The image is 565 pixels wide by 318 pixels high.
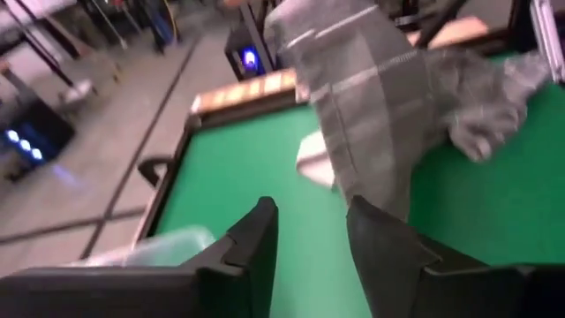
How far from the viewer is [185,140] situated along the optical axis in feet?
2.280

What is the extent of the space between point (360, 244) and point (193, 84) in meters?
3.227

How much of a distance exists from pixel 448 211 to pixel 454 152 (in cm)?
11.1

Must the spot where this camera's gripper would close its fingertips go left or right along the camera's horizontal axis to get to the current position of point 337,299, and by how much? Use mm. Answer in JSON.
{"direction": "right", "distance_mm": 56}

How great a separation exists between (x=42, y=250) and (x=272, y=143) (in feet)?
7.170

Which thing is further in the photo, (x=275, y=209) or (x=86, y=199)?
(x=86, y=199)

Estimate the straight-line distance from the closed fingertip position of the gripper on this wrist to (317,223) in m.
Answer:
0.343

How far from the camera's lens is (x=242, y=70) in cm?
222.5

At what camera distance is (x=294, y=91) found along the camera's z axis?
708 mm

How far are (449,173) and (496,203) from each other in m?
0.072

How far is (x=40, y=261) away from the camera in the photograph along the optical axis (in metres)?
1.857

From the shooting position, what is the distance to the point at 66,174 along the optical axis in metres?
2.570

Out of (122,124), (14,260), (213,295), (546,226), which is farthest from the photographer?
(122,124)

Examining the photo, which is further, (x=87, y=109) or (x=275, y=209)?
(x=87, y=109)

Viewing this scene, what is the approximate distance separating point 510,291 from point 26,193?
3457mm

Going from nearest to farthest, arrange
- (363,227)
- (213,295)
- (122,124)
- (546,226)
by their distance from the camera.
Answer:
(213,295) < (363,227) < (546,226) < (122,124)

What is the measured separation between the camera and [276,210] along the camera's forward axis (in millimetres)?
97

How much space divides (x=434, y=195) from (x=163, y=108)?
2.919m

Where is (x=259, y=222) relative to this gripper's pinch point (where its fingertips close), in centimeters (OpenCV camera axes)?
(-1.7, -0.2, -2.8)

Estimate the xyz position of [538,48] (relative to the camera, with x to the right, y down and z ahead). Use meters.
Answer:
(0.484, -0.217, 0.540)

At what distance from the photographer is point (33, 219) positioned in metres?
2.232

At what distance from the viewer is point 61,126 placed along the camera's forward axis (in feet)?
9.816

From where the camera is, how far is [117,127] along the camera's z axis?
291.1 cm

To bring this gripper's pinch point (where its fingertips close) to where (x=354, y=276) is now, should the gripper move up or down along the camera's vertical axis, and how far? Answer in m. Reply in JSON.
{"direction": "down", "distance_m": 0.130}

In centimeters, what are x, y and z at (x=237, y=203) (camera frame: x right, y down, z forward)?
(-8.6, 7.6, 52.1)

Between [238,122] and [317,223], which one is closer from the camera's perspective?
[317,223]

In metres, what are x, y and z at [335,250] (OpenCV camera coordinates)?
(0.071, 0.125, 0.402)
